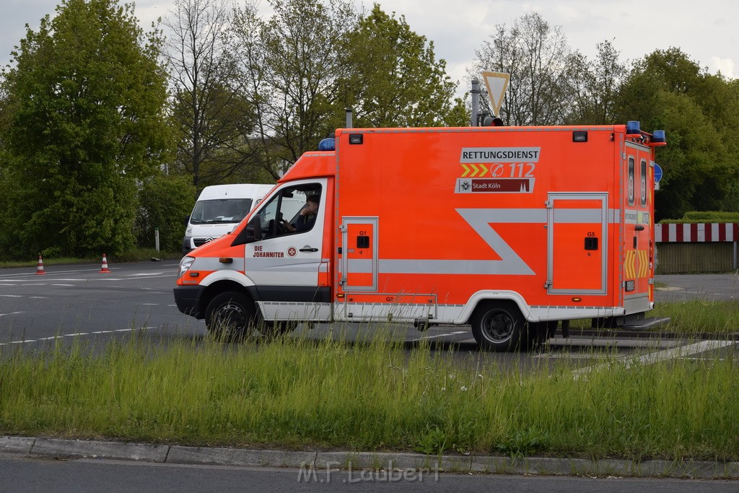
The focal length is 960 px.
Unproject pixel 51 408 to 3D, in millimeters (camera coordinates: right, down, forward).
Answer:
(-2341, 1196, 7047)

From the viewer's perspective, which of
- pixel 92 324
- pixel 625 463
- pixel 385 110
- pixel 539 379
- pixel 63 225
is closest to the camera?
pixel 625 463

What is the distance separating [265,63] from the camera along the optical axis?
47.5m

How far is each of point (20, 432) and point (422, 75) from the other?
160 ft

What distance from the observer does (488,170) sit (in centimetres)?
1177

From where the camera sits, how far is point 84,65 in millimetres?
40781

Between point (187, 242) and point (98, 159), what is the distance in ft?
46.8

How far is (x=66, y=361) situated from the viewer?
8.04 meters

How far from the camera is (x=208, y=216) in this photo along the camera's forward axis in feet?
97.7

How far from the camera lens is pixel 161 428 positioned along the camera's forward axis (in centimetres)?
666

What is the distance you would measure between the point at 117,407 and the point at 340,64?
4223 centimetres

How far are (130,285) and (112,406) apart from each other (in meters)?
18.5

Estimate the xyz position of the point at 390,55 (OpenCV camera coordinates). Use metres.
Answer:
(1.11, -10.28, 51.44)

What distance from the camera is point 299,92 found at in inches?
1873

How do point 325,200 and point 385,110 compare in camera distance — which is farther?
point 385,110

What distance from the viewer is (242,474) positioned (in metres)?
6.02

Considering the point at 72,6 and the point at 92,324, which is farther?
the point at 72,6

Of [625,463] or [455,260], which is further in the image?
[455,260]

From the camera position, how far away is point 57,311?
57.5 ft

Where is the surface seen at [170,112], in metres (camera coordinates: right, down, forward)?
(-10.68, -7.17, 51.41)

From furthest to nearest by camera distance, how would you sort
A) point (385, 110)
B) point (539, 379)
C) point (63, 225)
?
point (385, 110)
point (63, 225)
point (539, 379)

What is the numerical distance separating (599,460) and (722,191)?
7063 centimetres

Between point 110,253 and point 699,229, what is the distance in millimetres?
25485
